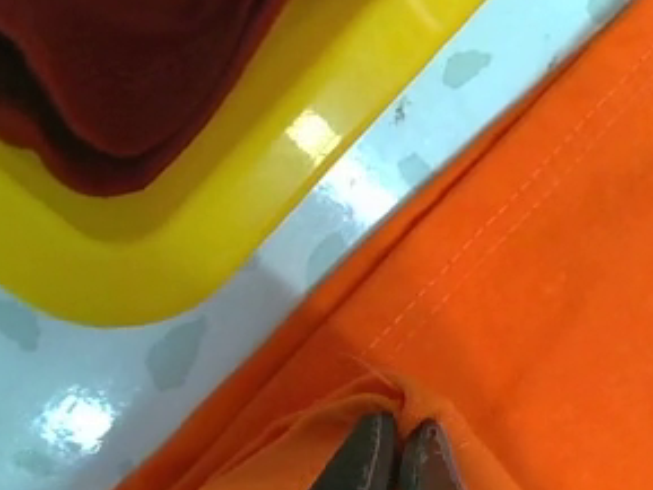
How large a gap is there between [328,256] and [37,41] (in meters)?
0.086

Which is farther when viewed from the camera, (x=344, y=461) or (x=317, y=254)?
(x=317, y=254)

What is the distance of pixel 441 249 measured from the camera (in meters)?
0.197

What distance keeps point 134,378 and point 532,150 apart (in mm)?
99

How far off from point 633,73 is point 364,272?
77mm

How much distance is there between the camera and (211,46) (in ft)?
0.495

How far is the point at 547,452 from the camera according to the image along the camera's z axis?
0.217m

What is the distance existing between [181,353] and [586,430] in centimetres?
10.4

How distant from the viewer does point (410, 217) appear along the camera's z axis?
19.5cm

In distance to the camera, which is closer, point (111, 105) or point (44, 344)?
point (111, 105)

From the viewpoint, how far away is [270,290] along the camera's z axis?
19.1cm

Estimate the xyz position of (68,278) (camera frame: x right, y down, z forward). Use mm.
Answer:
(-33, 4, 118)

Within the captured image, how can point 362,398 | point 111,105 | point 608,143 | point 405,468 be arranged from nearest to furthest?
point 405,468 → point 111,105 → point 362,398 → point 608,143

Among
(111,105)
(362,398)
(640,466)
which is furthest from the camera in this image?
(640,466)

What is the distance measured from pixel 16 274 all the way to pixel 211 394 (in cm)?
8.3

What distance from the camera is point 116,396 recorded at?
187 mm

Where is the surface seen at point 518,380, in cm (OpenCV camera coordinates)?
(4.7, 3.3, 21.0)

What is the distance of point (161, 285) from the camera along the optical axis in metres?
0.121

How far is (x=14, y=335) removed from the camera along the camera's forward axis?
0.590 ft

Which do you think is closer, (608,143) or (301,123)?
(301,123)

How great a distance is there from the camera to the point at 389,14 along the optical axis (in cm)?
12.0

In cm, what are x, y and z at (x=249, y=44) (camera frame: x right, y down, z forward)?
(-1.1, -3.0, 13.7)
